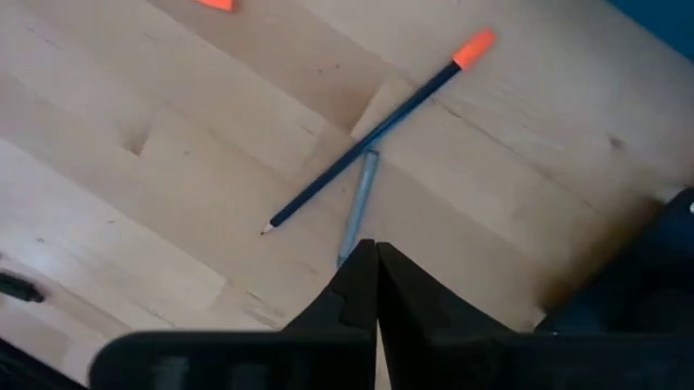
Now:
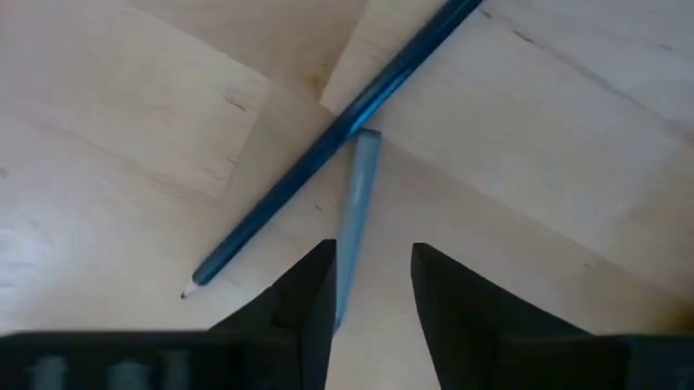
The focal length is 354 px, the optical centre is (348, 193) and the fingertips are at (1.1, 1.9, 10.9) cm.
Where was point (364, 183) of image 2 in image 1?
[369, 178]
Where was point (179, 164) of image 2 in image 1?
[274, 159]
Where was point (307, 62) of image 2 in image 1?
[345, 114]
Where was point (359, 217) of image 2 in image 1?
[364, 196]
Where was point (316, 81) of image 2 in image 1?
[348, 125]
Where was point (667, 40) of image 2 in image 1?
[526, 122]
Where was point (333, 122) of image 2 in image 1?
[356, 144]
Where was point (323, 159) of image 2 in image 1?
[349, 162]
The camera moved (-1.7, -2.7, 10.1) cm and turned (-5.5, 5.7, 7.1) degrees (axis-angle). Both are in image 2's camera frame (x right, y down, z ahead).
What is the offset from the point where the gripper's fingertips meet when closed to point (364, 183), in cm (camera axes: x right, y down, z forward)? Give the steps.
Match in image 1: (369, 178)
Lens distortion: small
Corrected for the turn = (369, 178) rotated by (5.5, -5.7, -7.1) degrees = (330, 143)
Shift in y = 143 - 183 = -40 px
Pixels from centre = 143 - 193 = -50 px
Depth = (focal length × move down - pixels from centre × move ahead) / shift = (354 × (-2.7) - (-50) × 10.1) / (-40) = (-955.8 - (-505)) / (-40) = -450.8 / (-40) = 11.3 cm
Right of the camera = (x - centre x) × depth / focal length = (364 - 348) × 11.3 / 354 = 0.5 cm
Down from the camera = (y - centre y) × depth / focal length = (183 - 193) × 11.3 / 354 = -0.3 cm
From the fingertips = (right, down, depth) - fingertips = (0.5, -0.3, 11.3) - (1.1, 1.9, 10.9) = (-0.6, -2.2, 0.4) cm
Between the fingers? no
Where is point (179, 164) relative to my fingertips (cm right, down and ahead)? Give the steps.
Match in image 1: (274, 159)
Lens distortion: small
Corrected for the turn = (274, 159) rotated by (5.5, -5.7, -7.1) degrees = (229, 135)
Shift in x = 229 - 179 = 50 px
Pixels from centre = 229 - 348 = -119 px
Depth = (focal length × move right - pixels from centre × move ahead) / shift = (354 × (-1.7) - (-119) × 10.1) / 50 = (-601.8 - (-1201.9)) / 50 = 600.1 / 50 = 12.0 cm
Right of the camera = (x - centre x) × depth / focal length = (179 - 348) × 12.0 / 354 = -5.7 cm
Down from the camera = (y - centre y) × depth / focal length = (164 - 193) × 12.0 / 354 = -1.0 cm
From the fingertips = (right, down, depth) - fingertips = (-5.7, -1.0, 12.0) - (1.1, 1.9, 10.9) = (-6.8, -2.9, 1.1) cm
Between the fingers? no
